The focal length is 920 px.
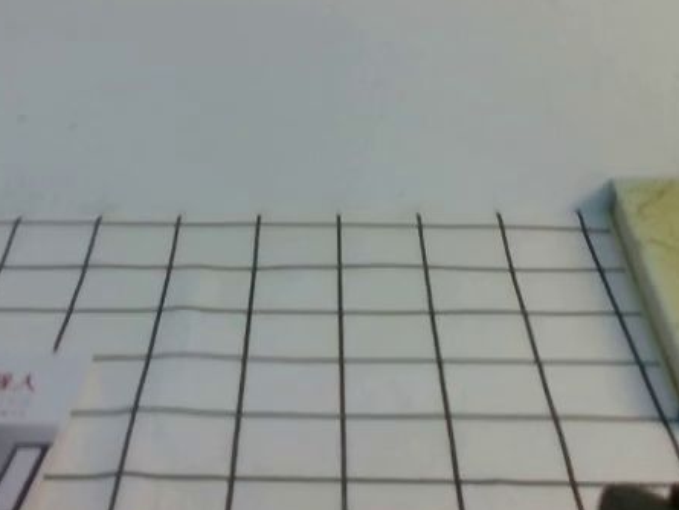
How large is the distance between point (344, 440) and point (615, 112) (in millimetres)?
283

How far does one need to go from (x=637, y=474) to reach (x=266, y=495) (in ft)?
0.55

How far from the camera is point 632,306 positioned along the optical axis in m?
0.53

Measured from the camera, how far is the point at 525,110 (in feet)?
1.90

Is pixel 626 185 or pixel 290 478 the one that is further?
pixel 626 185

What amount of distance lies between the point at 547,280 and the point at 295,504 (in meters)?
0.22

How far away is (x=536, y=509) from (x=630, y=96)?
0.931ft

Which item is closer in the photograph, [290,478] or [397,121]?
[290,478]

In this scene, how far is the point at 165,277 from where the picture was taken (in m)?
0.54

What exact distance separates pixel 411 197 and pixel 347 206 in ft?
0.14

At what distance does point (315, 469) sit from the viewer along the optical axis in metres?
0.42

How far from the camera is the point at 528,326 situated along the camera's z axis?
512mm

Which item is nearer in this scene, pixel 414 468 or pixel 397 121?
pixel 414 468

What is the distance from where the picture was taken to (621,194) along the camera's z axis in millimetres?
583

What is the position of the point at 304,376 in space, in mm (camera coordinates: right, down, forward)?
(-18, 62, 468)

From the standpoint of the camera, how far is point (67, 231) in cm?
57.3

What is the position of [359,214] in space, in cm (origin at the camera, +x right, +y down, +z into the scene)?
(1.3, -2.6, 60.2)

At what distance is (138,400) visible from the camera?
17.77 inches

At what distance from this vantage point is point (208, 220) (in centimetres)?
58.8

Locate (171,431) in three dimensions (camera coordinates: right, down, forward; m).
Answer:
(-0.079, 0.084, 0.432)

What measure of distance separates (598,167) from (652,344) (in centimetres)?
14.6
